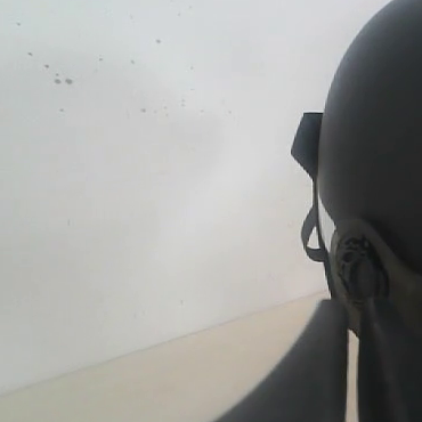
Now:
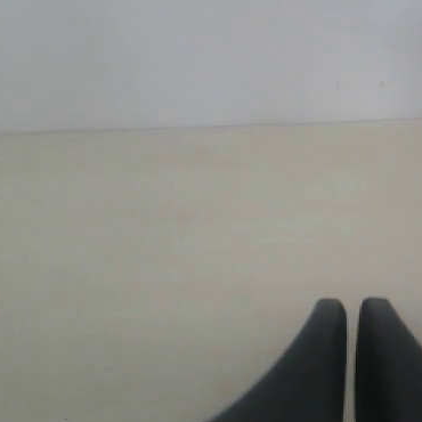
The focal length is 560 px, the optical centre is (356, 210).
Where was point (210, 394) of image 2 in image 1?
out of view
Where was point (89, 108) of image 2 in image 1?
out of view
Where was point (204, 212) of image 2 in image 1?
out of view
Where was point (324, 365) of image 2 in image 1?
on the gripper
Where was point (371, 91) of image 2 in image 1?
[181, 328]
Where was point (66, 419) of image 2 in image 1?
out of view
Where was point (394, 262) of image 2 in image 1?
out of view
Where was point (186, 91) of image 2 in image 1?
out of view
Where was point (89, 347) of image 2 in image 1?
out of view
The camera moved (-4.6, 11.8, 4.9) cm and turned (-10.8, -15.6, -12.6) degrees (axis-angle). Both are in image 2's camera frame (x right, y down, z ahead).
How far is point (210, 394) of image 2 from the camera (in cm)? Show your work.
Same point in image 1: out of view, so can't triangulate
Depth ≈ 34.8 cm
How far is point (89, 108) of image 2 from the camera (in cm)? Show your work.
Same point in image 1: out of view, so can't triangulate
Depth ≈ 61.6 cm
